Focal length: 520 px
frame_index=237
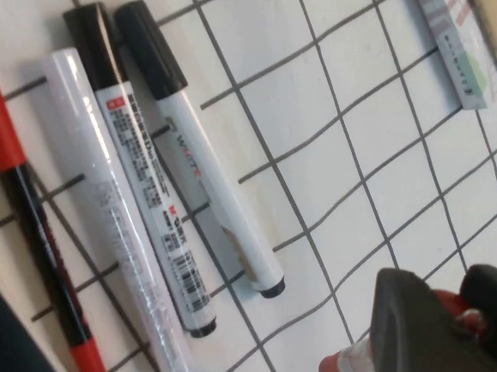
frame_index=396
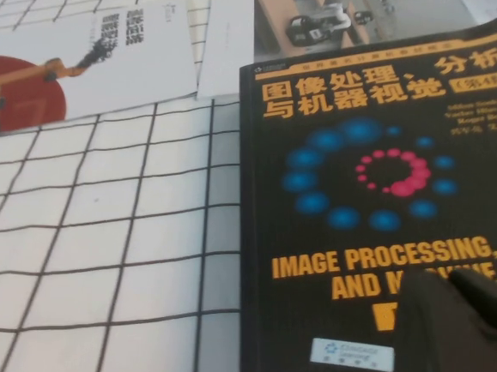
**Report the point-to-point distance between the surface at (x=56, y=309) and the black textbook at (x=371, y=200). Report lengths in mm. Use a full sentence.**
The Euclidean distance from the surface at (x=56, y=309) to the black textbook at (x=371, y=200) measures 181 mm.

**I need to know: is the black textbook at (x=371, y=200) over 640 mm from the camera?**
No.

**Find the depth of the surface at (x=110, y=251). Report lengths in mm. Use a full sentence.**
The estimated depth of the surface at (x=110, y=251) from the camera is 317 mm.

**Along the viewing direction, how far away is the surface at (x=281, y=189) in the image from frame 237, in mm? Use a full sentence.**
The depth of the surface at (x=281, y=189) in the image from frame 237 is 280 mm.

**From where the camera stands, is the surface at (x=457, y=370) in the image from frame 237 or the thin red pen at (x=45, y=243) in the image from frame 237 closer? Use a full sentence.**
From the camera's viewpoint, the closer of the surface at (x=457, y=370) in the image from frame 237 and the thin red pen at (x=45, y=243) in the image from frame 237 is the surface at (x=457, y=370) in the image from frame 237.

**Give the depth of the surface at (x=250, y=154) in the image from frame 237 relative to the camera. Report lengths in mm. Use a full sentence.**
From where the picture was taken, the surface at (x=250, y=154) in the image from frame 237 is about 270 mm away.

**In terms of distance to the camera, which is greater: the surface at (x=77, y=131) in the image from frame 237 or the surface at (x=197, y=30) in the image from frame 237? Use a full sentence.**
Measured from the camera, the farther of the surface at (x=77, y=131) in the image from frame 237 and the surface at (x=197, y=30) in the image from frame 237 is the surface at (x=197, y=30) in the image from frame 237.

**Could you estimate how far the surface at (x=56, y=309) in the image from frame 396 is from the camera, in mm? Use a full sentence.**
The distance from the camera to the surface at (x=56, y=309) in the image from frame 396 comes out to 289 mm.

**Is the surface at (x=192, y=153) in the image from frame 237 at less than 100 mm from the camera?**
No.

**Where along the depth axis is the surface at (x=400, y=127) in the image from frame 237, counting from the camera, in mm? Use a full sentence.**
The z-distance from the camera to the surface at (x=400, y=127) in the image from frame 237 is 313 mm.

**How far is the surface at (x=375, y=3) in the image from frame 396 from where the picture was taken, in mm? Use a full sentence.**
Seen from the camera, the surface at (x=375, y=3) in the image from frame 396 lies at a depth of 519 mm.

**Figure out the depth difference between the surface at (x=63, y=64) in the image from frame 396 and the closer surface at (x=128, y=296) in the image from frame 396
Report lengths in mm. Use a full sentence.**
Compared with the surface at (x=128, y=296) in the image from frame 396, the surface at (x=63, y=64) in the image from frame 396 is farther from the lens by 242 mm.

